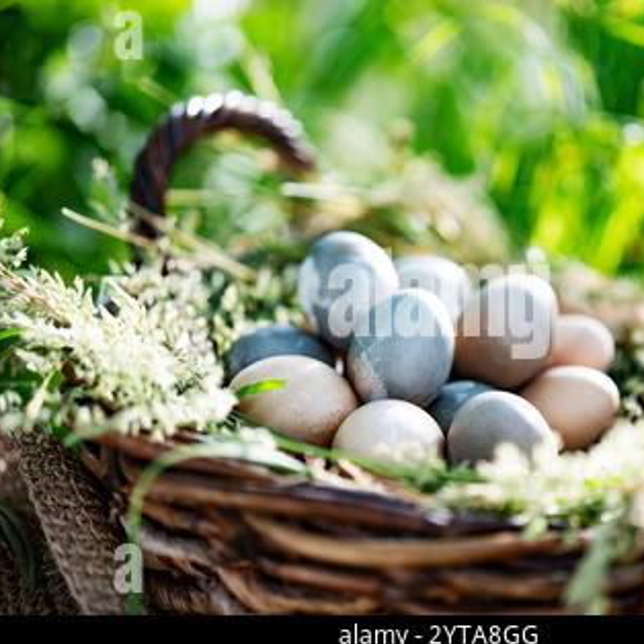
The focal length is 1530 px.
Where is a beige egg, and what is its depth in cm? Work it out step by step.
Location: (298, 398)
Edge pixels: (232, 380), (351, 411)
Apparent size = sqrt((351 - 232)^2 + (411 - 380)^2) = 123 px
Real size: about 5.5 cm
Distance from the camera = focal length * real size / apparent size = 1530 * 5.5 / 123 = 68.4 cm
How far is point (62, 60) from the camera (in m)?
0.963
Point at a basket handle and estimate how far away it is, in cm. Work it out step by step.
Location: (206, 124)
Edge pixels: (134, 175), (290, 113)
Apparent size = sqrt((290 - 134)^2 + (175 - 113)^2) = 168 px
Real size: about 8.4 cm
Distance from the camera = focal length * real size / apparent size = 1530 * 8.4 / 168 = 76.5 cm
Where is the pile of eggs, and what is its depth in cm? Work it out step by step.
Location: (425, 359)
Edge pixels: (232, 347), (614, 384)
Apparent size = sqrt((614 - 232)^2 + (384 - 347)^2) = 384 px
Real size: about 17.9 cm
Distance from the camera = focal length * real size / apparent size = 1530 * 17.9 / 384 = 71.3 cm
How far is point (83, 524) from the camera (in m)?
0.634
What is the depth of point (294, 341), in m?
0.735
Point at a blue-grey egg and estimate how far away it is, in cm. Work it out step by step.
Location: (343, 284)
Edge pixels: (318, 333), (364, 236)
Apparent size = sqrt((364 - 318)^2 + (333 - 236)^2) = 107 px
Real size: about 5.2 cm
Distance from the camera = focal length * real size / apparent size = 1530 * 5.2 / 107 = 74.4 cm
